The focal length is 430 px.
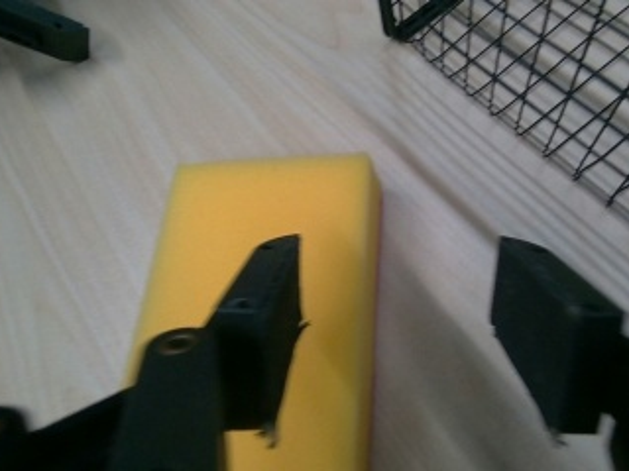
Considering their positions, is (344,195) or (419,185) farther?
(419,185)

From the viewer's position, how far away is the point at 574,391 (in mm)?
67

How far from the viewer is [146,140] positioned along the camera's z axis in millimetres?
204

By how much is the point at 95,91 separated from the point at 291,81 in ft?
0.348

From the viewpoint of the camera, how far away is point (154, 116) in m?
0.209

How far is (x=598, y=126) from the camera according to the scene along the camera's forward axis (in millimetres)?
145

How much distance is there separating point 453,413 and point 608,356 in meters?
0.071

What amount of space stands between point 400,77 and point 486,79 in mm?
35

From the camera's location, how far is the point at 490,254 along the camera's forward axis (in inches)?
5.53

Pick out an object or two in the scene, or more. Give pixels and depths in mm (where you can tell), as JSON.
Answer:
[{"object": "black wire basket", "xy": [628, 97]}, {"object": "sponge", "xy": [274, 207], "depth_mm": 141}]

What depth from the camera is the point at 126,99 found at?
0.717 feet

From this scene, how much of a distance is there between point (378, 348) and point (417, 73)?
0.373 feet

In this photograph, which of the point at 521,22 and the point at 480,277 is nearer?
the point at 480,277

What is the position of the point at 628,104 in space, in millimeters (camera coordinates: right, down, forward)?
(114, -48, 145)

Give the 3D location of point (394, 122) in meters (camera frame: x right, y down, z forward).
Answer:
(0.032, -0.046, 0.170)

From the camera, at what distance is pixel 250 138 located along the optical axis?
188 mm

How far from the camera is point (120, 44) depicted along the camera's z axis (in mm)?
236
